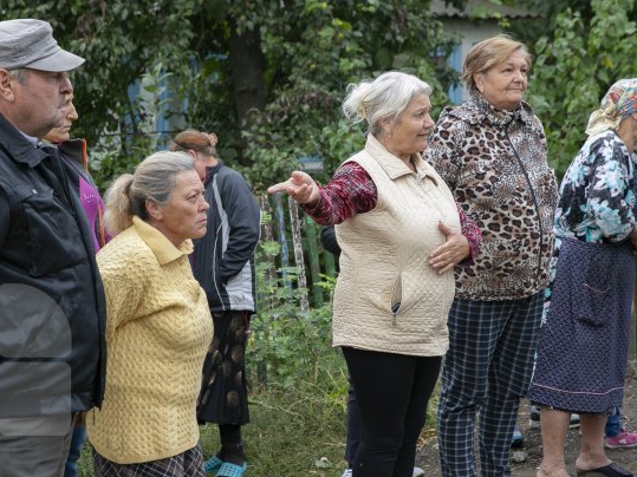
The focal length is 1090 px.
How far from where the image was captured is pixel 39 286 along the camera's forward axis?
293cm

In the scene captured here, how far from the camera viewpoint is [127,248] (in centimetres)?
364

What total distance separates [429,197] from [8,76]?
1.82 m

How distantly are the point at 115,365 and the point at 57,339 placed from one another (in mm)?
685

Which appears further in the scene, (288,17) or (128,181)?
(288,17)

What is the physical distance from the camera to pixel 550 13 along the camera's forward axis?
1388 centimetres

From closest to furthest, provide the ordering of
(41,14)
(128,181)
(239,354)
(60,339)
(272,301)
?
(60,339) → (128,181) → (239,354) → (272,301) → (41,14)

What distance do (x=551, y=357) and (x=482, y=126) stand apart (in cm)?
131

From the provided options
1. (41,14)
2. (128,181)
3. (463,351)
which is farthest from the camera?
(41,14)

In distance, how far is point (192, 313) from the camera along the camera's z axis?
3.74 meters

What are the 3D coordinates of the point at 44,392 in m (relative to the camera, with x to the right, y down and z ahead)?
(-0.75, 0.42, 2.99)

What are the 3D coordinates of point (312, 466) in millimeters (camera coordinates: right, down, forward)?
(-31, 1190, 5691)

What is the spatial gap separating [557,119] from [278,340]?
4451 millimetres

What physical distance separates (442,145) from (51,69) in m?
2.02

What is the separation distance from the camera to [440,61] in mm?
11072

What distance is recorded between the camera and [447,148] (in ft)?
15.2

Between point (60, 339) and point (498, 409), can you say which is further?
point (498, 409)

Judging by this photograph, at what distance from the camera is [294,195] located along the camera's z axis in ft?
12.3

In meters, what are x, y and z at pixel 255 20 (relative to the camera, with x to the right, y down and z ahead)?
(-0.56, -1.94, 9.71)

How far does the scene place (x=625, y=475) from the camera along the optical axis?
536 centimetres

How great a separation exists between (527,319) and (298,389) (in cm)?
218

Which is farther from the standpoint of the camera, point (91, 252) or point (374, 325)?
point (374, 325)

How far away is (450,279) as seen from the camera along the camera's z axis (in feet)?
14.1
